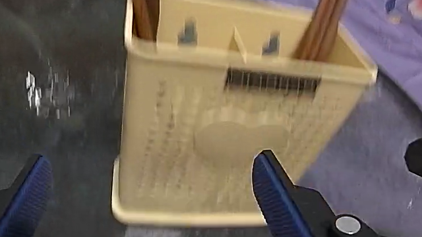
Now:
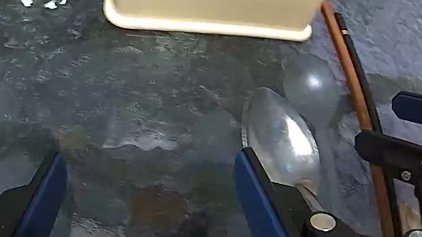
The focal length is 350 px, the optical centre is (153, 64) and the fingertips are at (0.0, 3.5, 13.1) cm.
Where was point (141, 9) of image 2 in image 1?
[139, 210]
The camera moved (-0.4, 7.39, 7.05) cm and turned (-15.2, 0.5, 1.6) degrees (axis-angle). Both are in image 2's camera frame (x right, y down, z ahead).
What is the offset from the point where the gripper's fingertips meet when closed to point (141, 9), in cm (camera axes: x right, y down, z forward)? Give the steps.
Same point in image 1: (139, 210)
Lens distortion: too large to triangulate
Depth ~ 19.3 cm
Right of the camera = (x - centre x) * depth / focal length = (141 - 153) * 19.3 / 350 = -0.7 cm
Down from the camera = (y - centre y) * depth / focal length = (9 - 64) * 19.3 / 350 = -3.0 cm
Offset = (right, down, depth) - fingertips = (-0.7, -3.0, 19.3) - (0.0, 3.5, 13.1) = (-0.7, -6.5, 6.2) cm
Is that point where the fingertips would close? no
